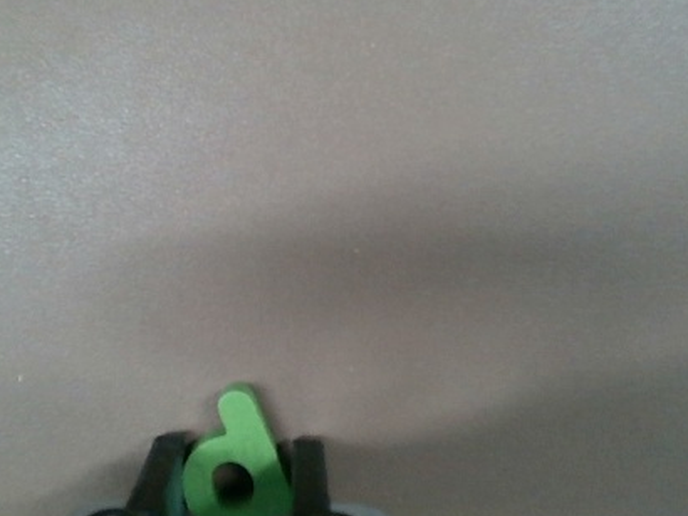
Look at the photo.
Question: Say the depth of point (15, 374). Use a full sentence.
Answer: Point (15, 374) is at a depth of 15.1cm.

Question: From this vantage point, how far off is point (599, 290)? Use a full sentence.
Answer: The range from the camera to point (599, 290) is 16.2cm.

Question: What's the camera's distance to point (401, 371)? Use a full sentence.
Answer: The depth of point (401, 371) is 15.9cm.

